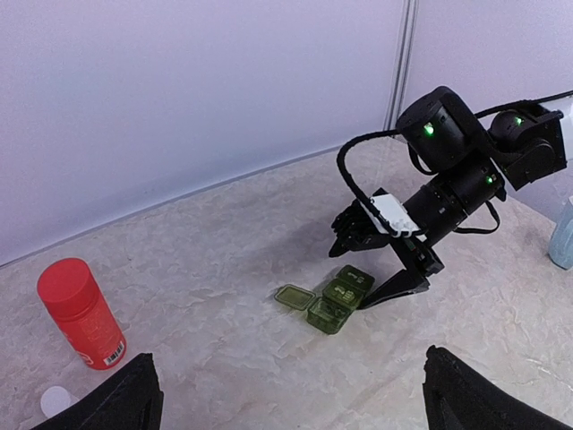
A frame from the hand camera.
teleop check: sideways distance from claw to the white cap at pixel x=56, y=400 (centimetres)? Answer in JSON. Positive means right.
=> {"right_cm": -17.5}
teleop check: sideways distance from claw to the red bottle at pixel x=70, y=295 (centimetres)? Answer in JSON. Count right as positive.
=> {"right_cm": -16.6}
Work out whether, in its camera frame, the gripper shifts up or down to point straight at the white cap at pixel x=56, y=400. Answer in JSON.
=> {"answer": "down"}
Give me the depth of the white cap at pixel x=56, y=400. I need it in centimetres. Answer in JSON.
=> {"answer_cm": 16.5}
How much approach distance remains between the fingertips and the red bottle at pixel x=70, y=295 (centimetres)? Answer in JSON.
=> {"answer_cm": 8.8}
